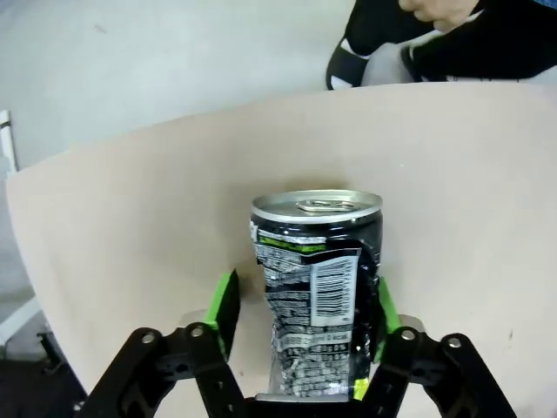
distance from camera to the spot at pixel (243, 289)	14.8 centimetres
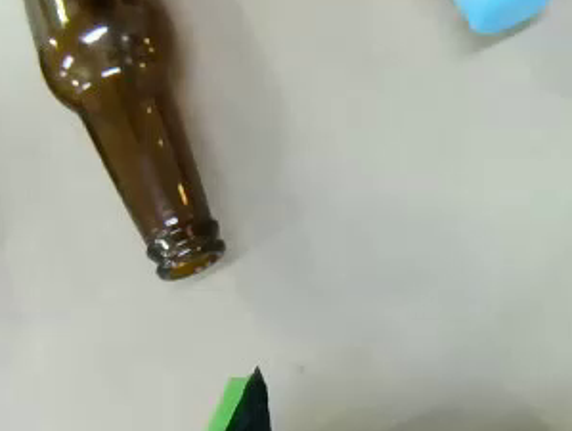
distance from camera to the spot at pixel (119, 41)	24.2 centimetres
